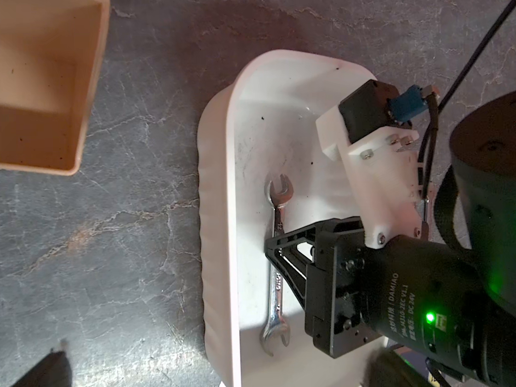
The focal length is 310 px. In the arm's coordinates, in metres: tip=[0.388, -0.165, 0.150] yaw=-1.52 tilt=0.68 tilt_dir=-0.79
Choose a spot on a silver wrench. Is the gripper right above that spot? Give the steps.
Silver wrench: at (276, 326)
Going straight down, the gripper lands at: (115, 260)
Gap right in the picture ≈ 0.141 m
Gap up in the picture ≈ -0.076 m
Picture right, in the arm's axes = (cos(yaw), sin(yaw)) = (cos(-1.52), sin(-1.52)) = (0.051, -0.999)
Picture up, in the arm's axes = (-sin(yaw), cos(yaw)) = (0.999, 0.051)
Move = gap right * picture right + gap up * picture up = 0.141 * (0.051, -0.999) + (-0.076) * (0.999, 0.051) = (-0.069, -0.145) m
New position = tip + move = (0.388, -0.165) + (-0.069, -0.145) = (0.319, -0.310) m
Distance to move = sqrt((-0.069)^2 + (-0.145)^2) = 0.161 m
Lined up (within 0.02 m)? 0.161 >= 0.02, so no
